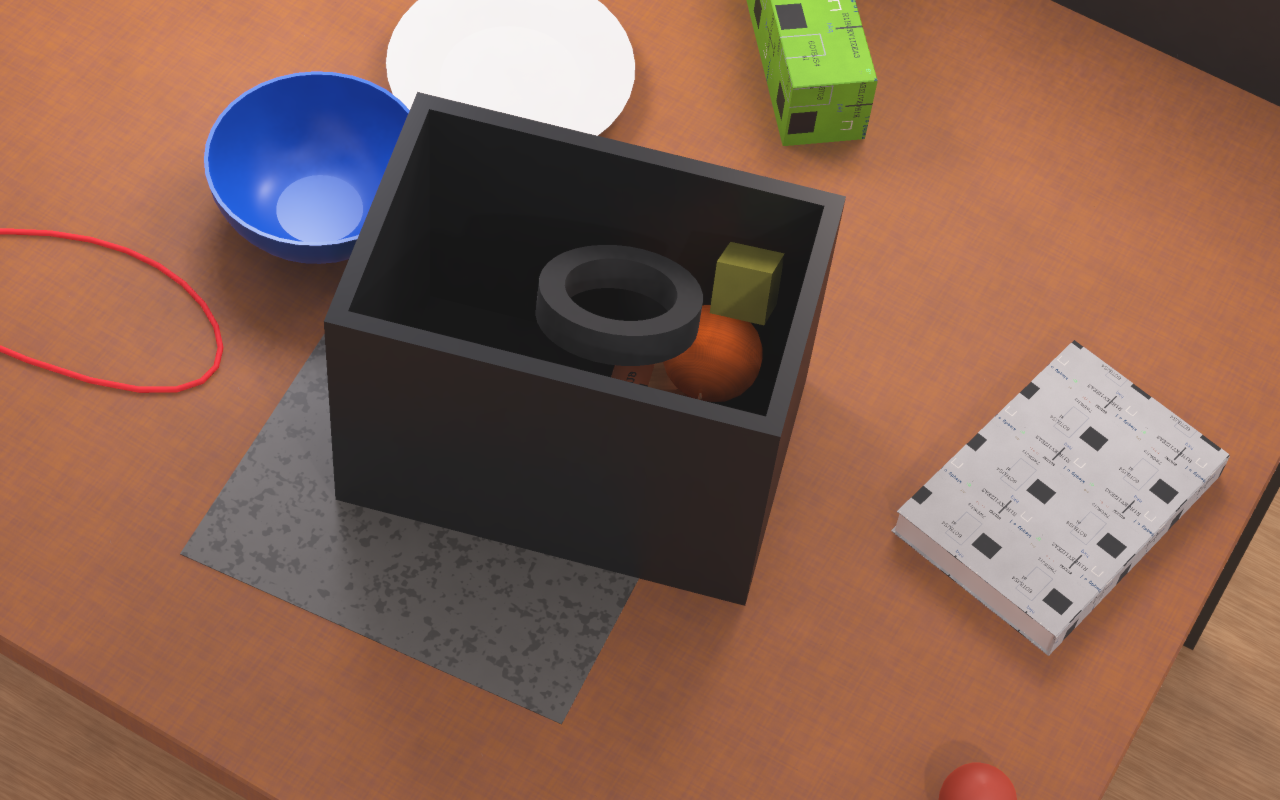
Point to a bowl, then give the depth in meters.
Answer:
(303,162), 1.951 meters

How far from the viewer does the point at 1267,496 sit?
8.000 ft

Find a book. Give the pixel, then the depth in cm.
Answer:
(1060, 496), 180.5 cm

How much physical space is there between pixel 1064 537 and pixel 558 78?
1.835ft

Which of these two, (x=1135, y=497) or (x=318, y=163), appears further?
(x=318, y=163)

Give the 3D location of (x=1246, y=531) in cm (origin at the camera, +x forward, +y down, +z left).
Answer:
(249.6, 13.0, -59.8)

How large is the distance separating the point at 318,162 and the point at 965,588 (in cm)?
59.6

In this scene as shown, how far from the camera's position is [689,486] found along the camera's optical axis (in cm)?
166.2

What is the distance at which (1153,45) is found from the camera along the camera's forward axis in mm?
2084

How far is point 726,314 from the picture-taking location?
5.621 ft

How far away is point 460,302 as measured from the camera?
6.206 ft

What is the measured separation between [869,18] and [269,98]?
504 mm

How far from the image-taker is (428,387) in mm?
1644

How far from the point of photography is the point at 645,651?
1.747m

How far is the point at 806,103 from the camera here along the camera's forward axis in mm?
1961

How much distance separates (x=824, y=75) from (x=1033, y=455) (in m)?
0.347

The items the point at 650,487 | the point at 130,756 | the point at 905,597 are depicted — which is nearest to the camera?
the point at 650,487

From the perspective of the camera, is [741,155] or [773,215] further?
[741,155]

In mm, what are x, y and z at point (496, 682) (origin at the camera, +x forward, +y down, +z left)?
(1725, 193, 98)
